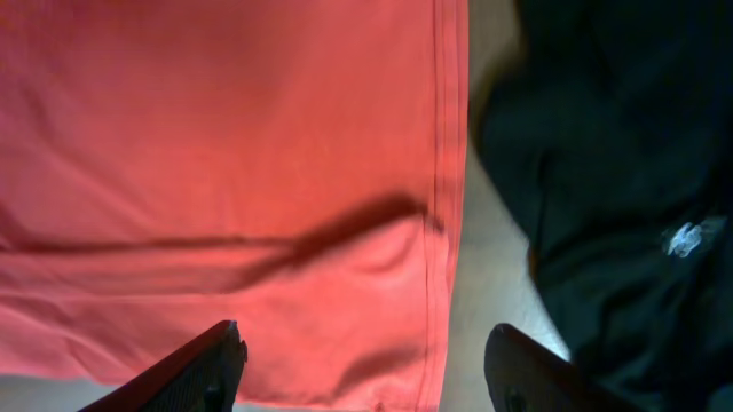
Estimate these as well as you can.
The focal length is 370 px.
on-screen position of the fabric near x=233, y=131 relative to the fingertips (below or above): Above.
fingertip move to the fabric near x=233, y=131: 10 centimetres to the left, 1 centimetre up and 20 centimetres forward.
